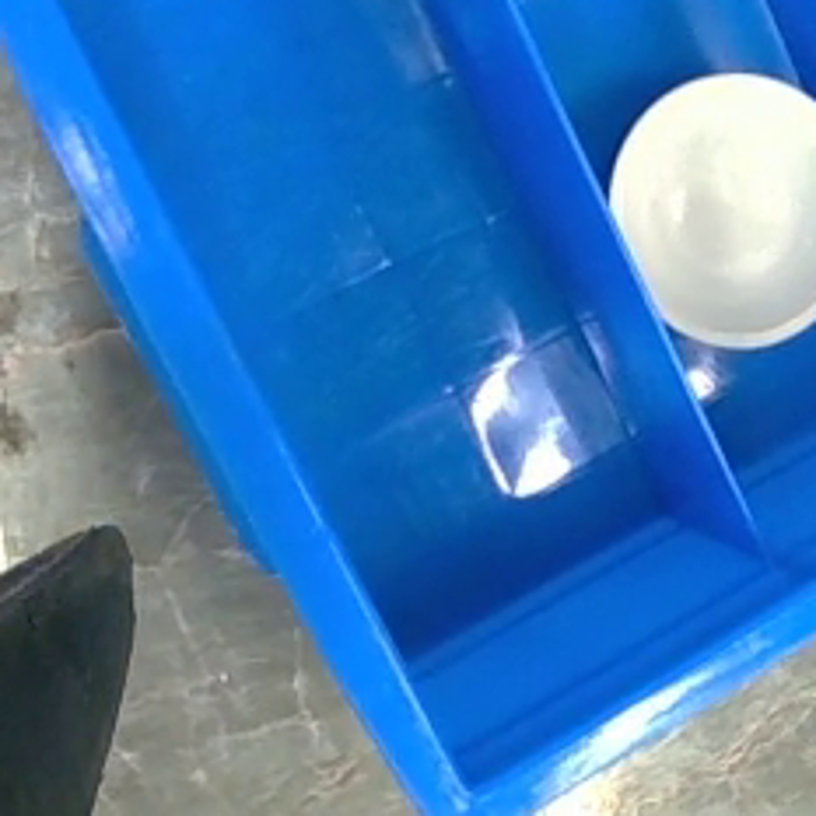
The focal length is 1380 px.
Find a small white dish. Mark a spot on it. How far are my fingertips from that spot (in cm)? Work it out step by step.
Where the fingertips would meet: pixel (522, 552), depth ≈ 14.9 cm
Small white dish: pixel (733, 180), depth ≈ 33.4 cm
Forward = object depth − fingertip depth = 33.4 − 14.9 = 18.5 cm
Right of the fingertips ≈ 4.9 cm
Down from the fingertips ≈ -6.7 cm
Straight-line distance = √(forward² + right² + down²) = √(18.5² + 4.9² + (-6.7)²) = 20.3 cm
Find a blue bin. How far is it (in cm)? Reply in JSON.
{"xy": [334, 103], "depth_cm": 32.3}
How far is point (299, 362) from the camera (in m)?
0.33
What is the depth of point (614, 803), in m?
0.36
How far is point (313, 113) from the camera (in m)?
0.32
